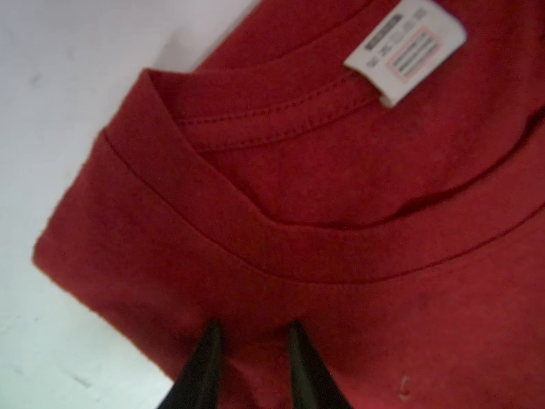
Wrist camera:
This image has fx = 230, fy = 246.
**Question:** From where this photo was taken, how far away is the spot at pixel column 387, row 241 (mm)?
**Answer:** 84 millimeters.

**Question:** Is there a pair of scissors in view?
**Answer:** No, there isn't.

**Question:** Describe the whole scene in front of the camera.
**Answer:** A red garment with a round neckline lies on a white surface, with a white printed label at the inside of its collar. Two dark gripper tips reach in from the bottom edge of the view. The picture is a little blurry.

**Question:** Please report the distance between the lens and the spot at pixel column 43, row 214. Answer in mm.
**Answer:** 93 millimeters.

**Question:** Depth of the dark red t-shirt near column 313, row 177 from the viewer (mm)?
**Answer:** 82 millimeters.

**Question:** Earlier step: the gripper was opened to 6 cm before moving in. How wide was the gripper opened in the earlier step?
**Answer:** 6 cm

**Question:** How distant is the dark red t-shirt near column 313, row 177 from the spot at pixel column 43, row 214 (mm)?
**Answer:** 118 millimeters.

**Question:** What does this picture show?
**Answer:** It shows a close view of a red garment's neckline and label on a white surface, with dark gripper tips at the bottom edge.

